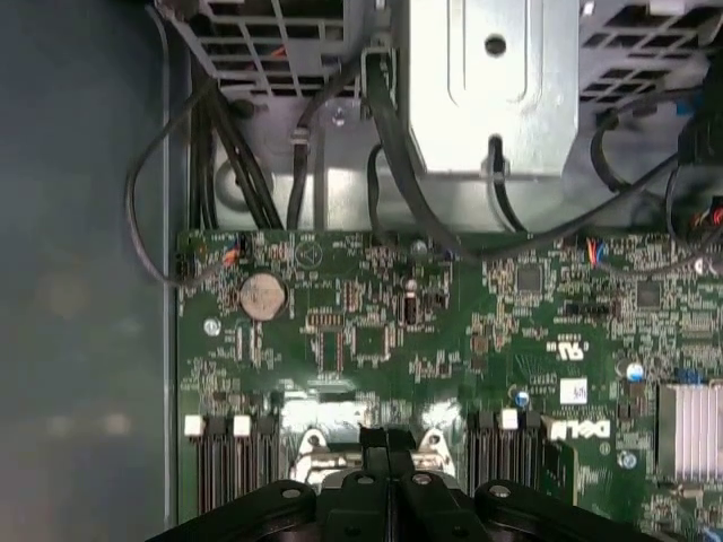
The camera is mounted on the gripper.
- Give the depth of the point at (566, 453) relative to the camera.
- The camera is 184 millimeters from the point at (566, 453).
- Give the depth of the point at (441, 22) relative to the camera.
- The camera is 125 millimeters from the point at (441, 22).
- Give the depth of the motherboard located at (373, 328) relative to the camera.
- The camera is 210 millimeters from the motherboard located at (373, 328).
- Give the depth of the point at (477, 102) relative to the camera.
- The camera is 126 millimeters from the point at (477, 102).
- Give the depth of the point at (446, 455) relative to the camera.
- The camera is 210 millimeters from the point at (446, 455).
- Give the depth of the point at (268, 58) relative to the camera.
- The camera is 173 millimeters from the point at (268, 58).
